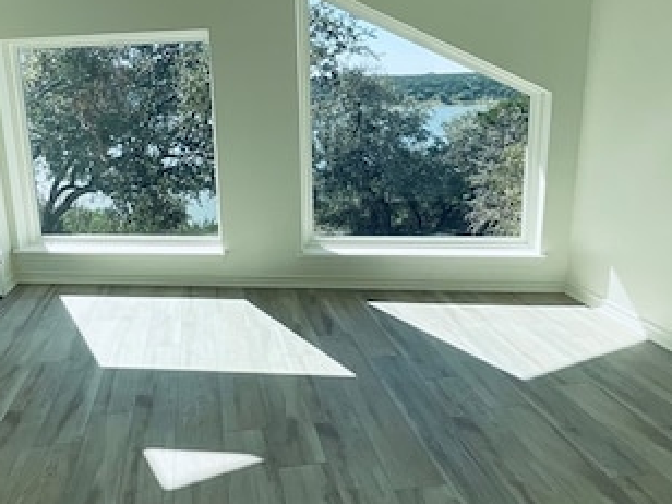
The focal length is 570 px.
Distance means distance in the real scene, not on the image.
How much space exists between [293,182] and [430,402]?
1776mm

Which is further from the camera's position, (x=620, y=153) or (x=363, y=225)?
(x=363, y=225)

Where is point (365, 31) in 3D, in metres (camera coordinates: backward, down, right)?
(-3.66, -1.44, 0.17)

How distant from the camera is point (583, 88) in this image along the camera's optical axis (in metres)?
3.70

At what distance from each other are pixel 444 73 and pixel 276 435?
254cm

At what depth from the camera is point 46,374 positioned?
9.16ft

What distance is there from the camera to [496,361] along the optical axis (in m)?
3.09

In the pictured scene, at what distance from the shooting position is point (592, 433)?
2.52 metres

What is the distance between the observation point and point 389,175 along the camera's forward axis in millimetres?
4002

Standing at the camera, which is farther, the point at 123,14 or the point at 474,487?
the point at 123,14

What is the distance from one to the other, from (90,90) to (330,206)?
73.8 inches

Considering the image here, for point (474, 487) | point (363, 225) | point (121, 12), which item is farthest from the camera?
point (363, 225)

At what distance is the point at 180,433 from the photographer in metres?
2.38

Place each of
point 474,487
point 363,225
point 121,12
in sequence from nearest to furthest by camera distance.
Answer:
point 474,487
point 121,12
point 363,225

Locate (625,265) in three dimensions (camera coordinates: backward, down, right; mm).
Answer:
(-3527, 54, 1624)

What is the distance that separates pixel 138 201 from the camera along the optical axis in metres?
4.02

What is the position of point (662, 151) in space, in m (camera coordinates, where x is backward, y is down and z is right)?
(-3.18, -0.54, 1.67)

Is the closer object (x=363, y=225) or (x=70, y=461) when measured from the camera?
(x=70, y=461)

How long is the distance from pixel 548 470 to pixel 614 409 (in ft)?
2.00

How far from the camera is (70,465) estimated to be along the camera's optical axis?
84.9 inches

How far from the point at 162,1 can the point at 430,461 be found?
3.03 metres

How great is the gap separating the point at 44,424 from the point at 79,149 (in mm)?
2190

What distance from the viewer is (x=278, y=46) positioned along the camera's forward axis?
3567mm
